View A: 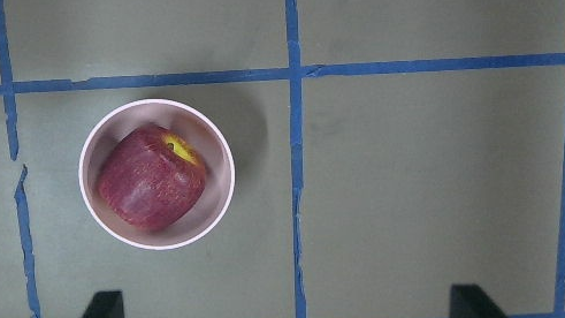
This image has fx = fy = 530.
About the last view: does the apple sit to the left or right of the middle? left
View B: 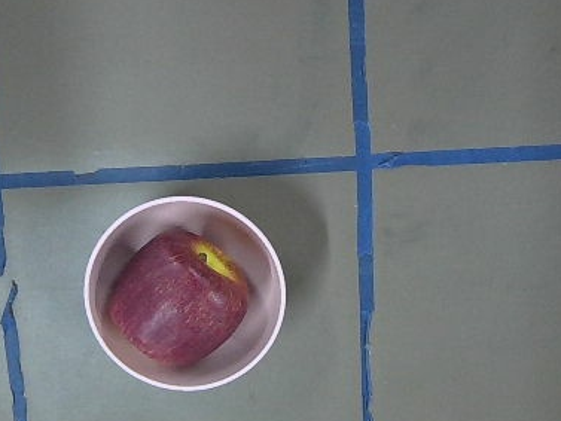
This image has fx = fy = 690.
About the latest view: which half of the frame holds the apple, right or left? left
